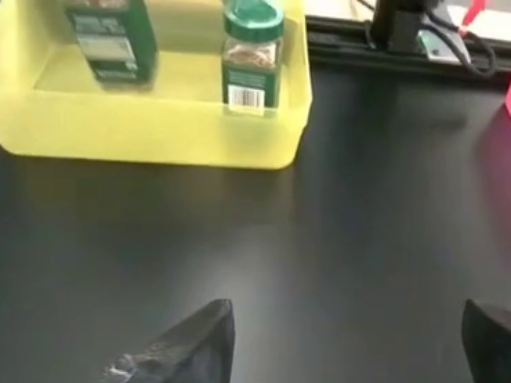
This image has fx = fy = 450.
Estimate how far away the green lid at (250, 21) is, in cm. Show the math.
Physical span: about 4.1 cm
Opposite edges: (224, 21), (282, 21)
Span in the image = 282 - 224 = 58 px
Depth = focal length * physical span / span in the image = 450 * 4.1 / 58 = 31.8 cm
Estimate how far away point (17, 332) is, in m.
0.27
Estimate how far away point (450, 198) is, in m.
0.39
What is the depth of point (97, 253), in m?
0.31
